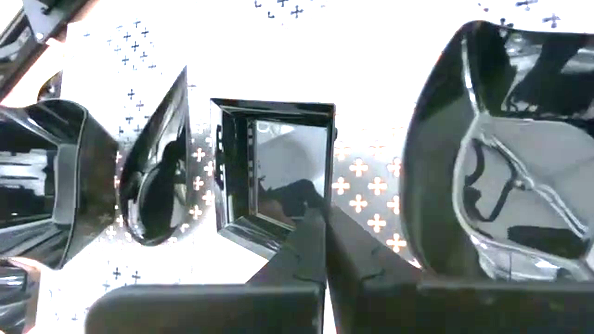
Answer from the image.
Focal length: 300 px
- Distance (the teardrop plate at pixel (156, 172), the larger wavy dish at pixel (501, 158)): 0.157 meters
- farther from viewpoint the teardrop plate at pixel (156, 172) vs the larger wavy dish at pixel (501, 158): the teardrop plate
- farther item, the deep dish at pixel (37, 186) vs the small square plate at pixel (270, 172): the deep dish
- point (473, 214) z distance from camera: 0.112 meters
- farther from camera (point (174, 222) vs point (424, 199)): point (174, 222)
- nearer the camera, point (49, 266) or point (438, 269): point (438, 269)
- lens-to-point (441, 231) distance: 0.107 meters
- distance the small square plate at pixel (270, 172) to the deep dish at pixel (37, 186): 0.169 meters
